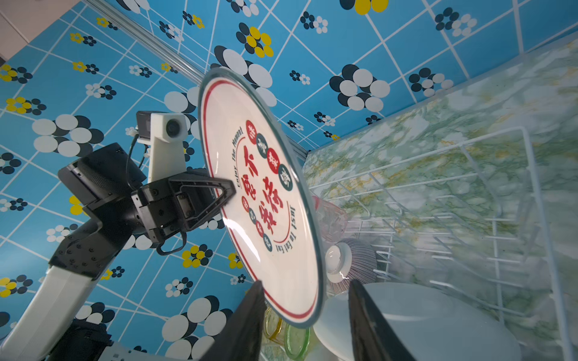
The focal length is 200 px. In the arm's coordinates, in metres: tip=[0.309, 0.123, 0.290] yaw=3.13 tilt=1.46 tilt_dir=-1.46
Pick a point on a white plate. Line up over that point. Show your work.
White plate: pixel (444, 331)
Spot straight below the gripper: (454, 356)
Error right in the image ≈ -0.002 m
Error up in the image ≈ 0.017 m
Image right, in the arm's axes = (cos(yaw), sin(yaw)) = (cos(3.13), sin(3.13)) = (-1.000, 0.012)
Image up, in the arm's axes = (-sin(yaw), cos(yaw)) = (-0.012, -1.000)
Move = error right × image right + error up × image up = -0.002 × (-1.000, 0.012) + 0.017 × (-0.012, -1.000) = (0.002, -0.017) m
Target = tip + move = (0.309, 0.123) + (0.002, -0.017) = (0.311, 0.106) m
Length of the move = √(0.002² + (-0.017)²) = 0.017 m
Lined up before moving (within 0.02 m)? 0.017 < 0.02, so yes
